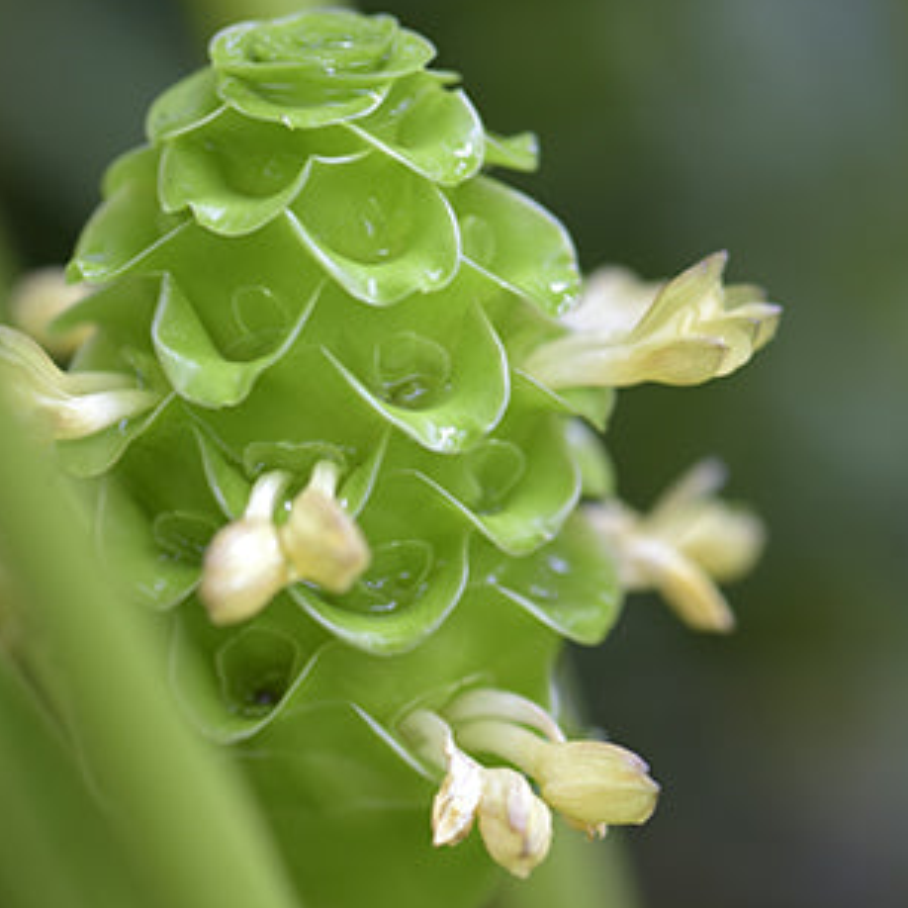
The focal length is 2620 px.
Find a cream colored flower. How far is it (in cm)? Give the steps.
Position in the image: (657, 330)
Edges: (529, 357), (775, 307)
Span in pixels = √((775 - 529)² + (357 - 307)²) = 251 px
True span ≈ 2.8 cm
Distance = focal length × true span / span in pixels = 2620 × 2.8 / 251 = 29.2 cm
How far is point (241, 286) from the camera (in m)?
0.287
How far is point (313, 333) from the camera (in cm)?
28.3
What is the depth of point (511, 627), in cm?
29.4
